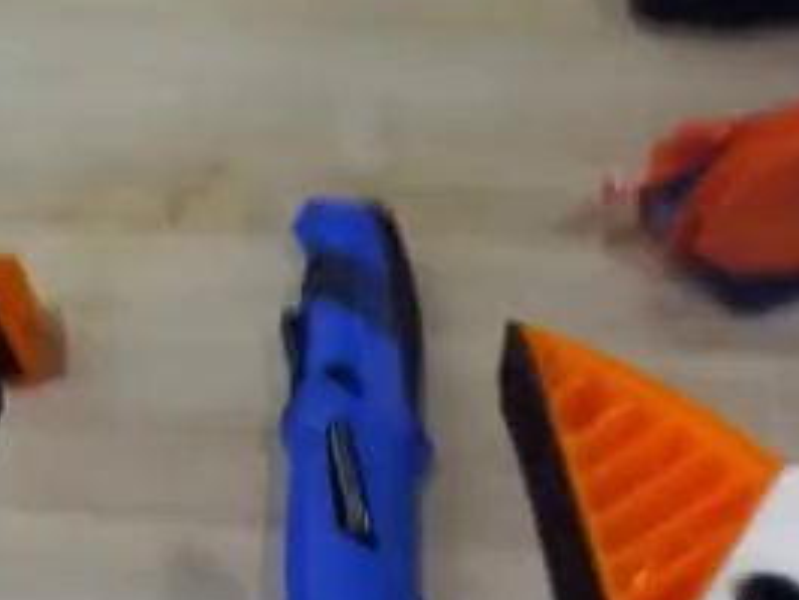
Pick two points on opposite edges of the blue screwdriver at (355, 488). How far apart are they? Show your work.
True size ≈ 4.5 cm
Edge pixels: (290, 488), (417, 488)
Size in the image = 417 − 290 = 127 px
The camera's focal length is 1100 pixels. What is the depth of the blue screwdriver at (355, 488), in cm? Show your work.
Depth = focal length × true size ÷ size in the image = 1100 × 4.5 ÷ 127 = 39.0 cm
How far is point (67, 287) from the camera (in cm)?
48.4
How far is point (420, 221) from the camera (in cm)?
49.3
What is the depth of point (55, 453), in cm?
44.5
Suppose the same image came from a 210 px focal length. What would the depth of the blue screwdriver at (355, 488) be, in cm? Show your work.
Depth = focal length × true size ÷ size in the image = 210 × 4.5 ÷ 127 = 7.4 cm
